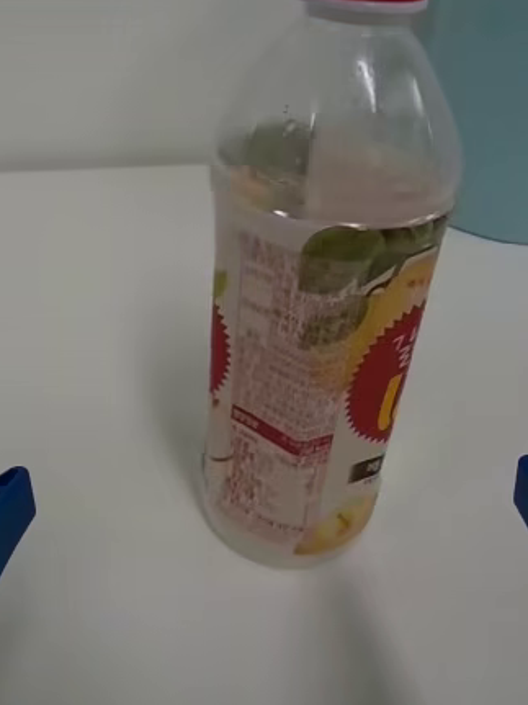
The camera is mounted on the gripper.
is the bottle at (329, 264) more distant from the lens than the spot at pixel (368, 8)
yes
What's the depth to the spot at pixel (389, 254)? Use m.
That's 0.160 m.
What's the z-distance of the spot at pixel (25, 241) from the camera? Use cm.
Maybe 40.6 cm.
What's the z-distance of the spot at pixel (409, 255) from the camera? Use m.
About 0.163 m.
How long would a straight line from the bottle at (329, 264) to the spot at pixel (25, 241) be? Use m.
That's roughly 0.304 m.
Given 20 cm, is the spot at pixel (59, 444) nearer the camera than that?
no
